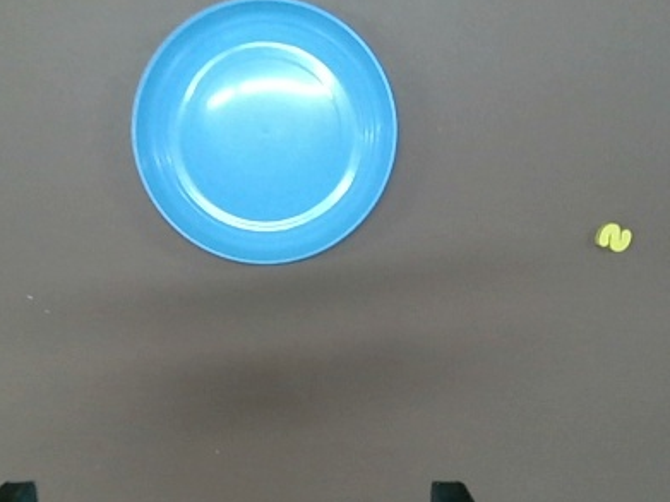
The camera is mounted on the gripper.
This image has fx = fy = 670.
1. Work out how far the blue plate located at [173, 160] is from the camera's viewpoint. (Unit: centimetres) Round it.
50 cm.
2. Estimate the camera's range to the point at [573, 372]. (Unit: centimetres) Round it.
56 cm.
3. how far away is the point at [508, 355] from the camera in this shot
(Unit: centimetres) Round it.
56 cm.
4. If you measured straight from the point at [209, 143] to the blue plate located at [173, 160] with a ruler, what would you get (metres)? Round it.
0.03 m.
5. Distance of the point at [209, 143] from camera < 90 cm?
Yes.
